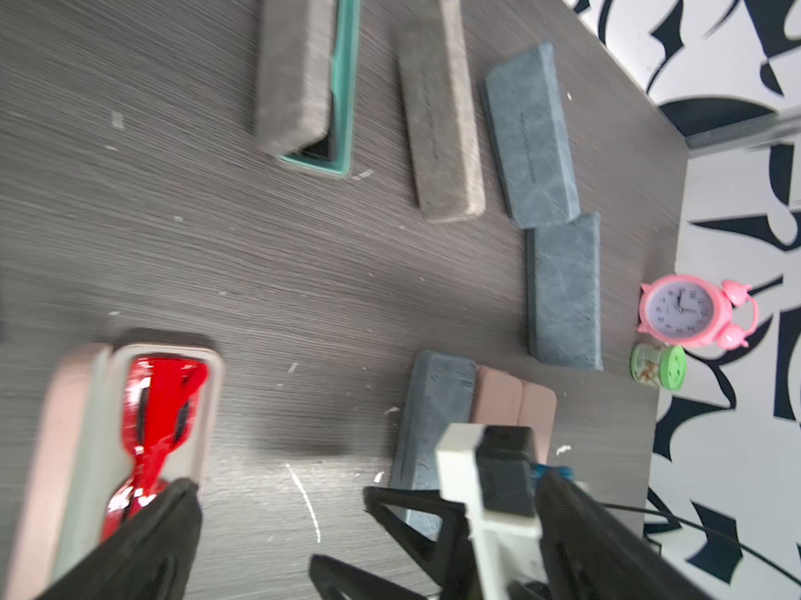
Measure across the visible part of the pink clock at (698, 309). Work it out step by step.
True size ≈ 9.6 cm
Endpoints: (695, 347), (702, 279)
Size in the image = √((702 - 695)² + (347 - 279)²) = 68 px
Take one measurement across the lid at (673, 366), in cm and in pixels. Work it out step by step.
True size ≈ 6.7 cm
Endpoints: (673, 346), (673, 391)
Size in the image = 391 - 346 = 45 px
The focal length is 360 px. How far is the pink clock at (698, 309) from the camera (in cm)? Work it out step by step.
Depth = focal length × true size / size in the image = 360 × 9.6 / 68 = 50.8 cm
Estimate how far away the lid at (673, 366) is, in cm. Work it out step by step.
Depth = focal length × true size / size in the image = 360 × 6.7 / 45 = 53.6 cm
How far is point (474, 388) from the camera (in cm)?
37.3
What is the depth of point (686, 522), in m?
0.621
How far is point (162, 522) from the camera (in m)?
0.083
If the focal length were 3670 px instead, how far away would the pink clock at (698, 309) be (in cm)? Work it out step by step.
Depth = focal length × true size / size in the image = 3670 × 9.6 / 68 = 518.1 cm
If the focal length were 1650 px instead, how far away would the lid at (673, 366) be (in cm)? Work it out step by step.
Depth = focal length × true size / size in the image = 1650 × 6.7 / 45 = 245.7 cm
